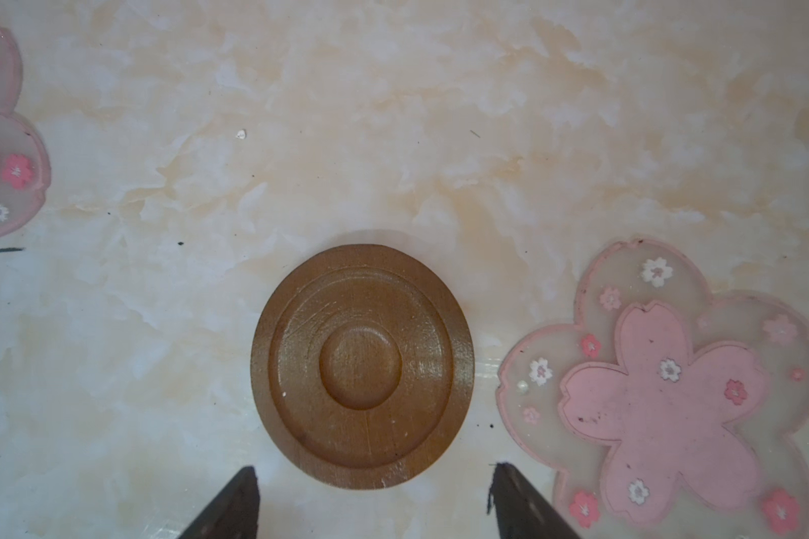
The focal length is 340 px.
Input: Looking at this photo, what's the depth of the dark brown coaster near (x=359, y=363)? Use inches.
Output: approx. 6.6 inches
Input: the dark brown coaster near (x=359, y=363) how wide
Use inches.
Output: approx. 4.3 inches
